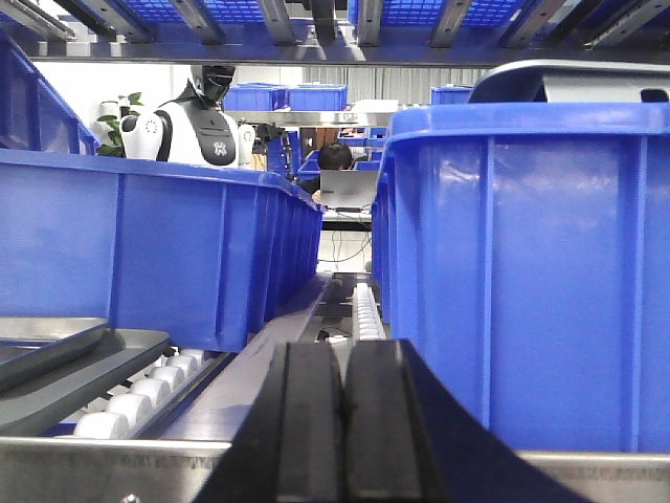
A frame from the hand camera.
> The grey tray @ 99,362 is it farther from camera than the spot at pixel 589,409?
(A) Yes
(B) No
A
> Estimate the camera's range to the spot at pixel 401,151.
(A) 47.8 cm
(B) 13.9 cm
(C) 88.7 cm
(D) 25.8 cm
D
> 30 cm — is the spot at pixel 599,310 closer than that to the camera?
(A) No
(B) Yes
B
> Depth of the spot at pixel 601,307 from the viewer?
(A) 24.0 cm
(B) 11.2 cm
A
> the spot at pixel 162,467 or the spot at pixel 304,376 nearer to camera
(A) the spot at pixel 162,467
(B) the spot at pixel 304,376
B
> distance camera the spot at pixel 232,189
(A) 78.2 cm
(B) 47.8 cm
B
